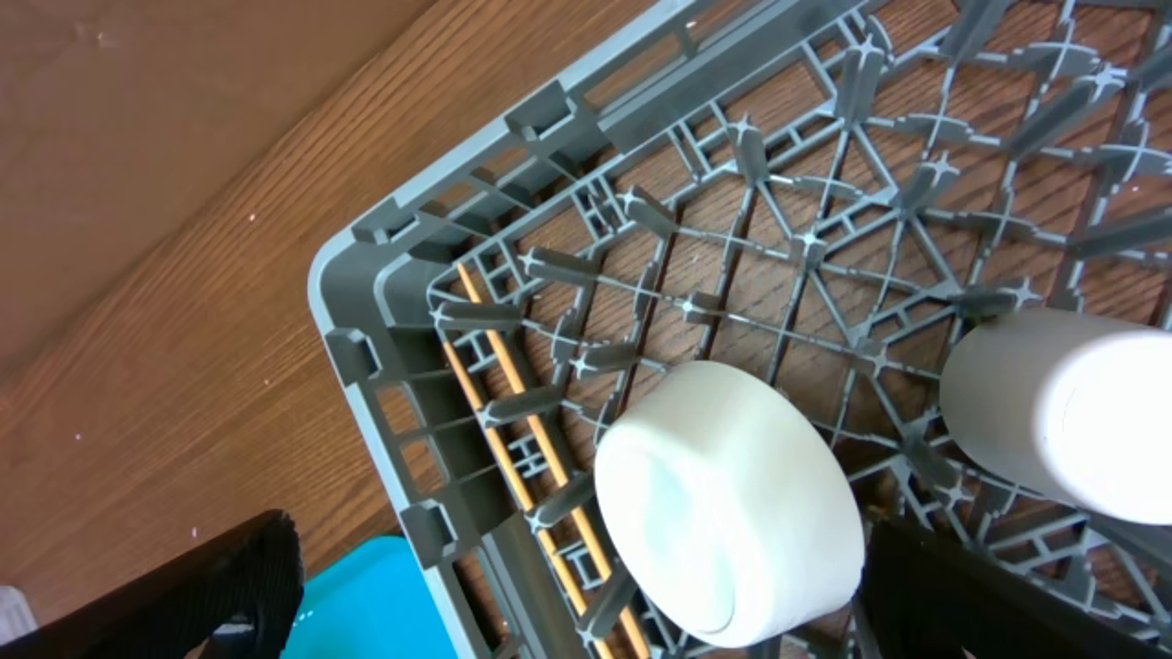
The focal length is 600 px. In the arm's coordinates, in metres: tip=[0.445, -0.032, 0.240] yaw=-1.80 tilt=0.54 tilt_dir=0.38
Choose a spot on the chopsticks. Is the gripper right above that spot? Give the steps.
Chopsticks: at (557, 469)
Where the gripper would land: (697, 425)
Gap right in the picture ~ -0.091 m
Gap up in the picture ~ -0.043 m
Picture right, in the arm's axes = (cos(yaw), sin(yaw)) = (cos(-1.80), sin(-1.80)) = (-0.227, -0.974)
Picture up, in the arm's axes = (-sin(yaw), cos(yaw)) = (0.974, -0.227)
Move = gap right * picture right + gap up * picture up = -0.091 * (-0.227, -0.974) + (-0.043) * (0.974, -0.227) = (-0.021, 0.098) m
Target = tip + move = (0.445, -0.032) + (-0.021, 0.098) = (0.424, 0.066) m
Length of the move = sqrt((-0.021)**2 + 0.098**2) = 0.100 m
Lined up (within 0.02 m)? 0.100 >= 0.02, so no
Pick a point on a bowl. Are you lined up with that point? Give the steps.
Bowl: at (722, 504)
Where the gripper would land: (697, 425)
Gap right in the picture ~ 0.010 m
Gap up in the picture ~ -0.024 m
Picture right, in the arm's axes = (cos(yaw), sin(yaw)) = (cos(-1.80), sin(-1.80)) = (-0.227, -0.974)
Picture up, in the arm's axes = (-sin(yaw), cos(yaw)) = (0.974, -0.227)
Move = gap right * picture right + gap up * picture up = 0.010 * (-0.227, -0.974) + (-0.024) * (0.974, -0.227) = (-0.026, -0.004) m
Target = tip + move = (0.445, -0.032) + (-0.026, -0.004) = (0.419, -0.036) m
Length of the move = sqrt((-0.026)**2 + (-0.004)**2) = 0.026 m
Lined up (within 0.02 m)? 0.026 >= 0.02, so no
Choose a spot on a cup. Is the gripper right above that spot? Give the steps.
Cup: at (1061, 412)
Where the gripper would land: (697, 425)
Gap right in the picture ~ 0.109 m
Gap up in the picture ~ 0.011 m
Picture right, in the arm's axes = (cos(yaw), sin(yaw)) = (cos(-1.80), sin(-1.80)) = (-0.227, -0.974)
Picture up, in the arm's axes = (-sin(yaw), cos(yaw)) = (0.974, -0.227)
Move = gap right * picture right + gap up * picture up = 0.109 * (-0.227, -0.974) + 0.011 * (0.974, -0.227) = (-0.014, -0.109) m
Target = tip + move = (0.445, -0.032) + (-0.014, -0.109) = (0.431, -0.141) m
Length of the move = sqrt((-0.014)**2 + (-0.109)**2) = 0.110 m
Lined up (within 0.02 m)? 0.110 >= 0.02, so no
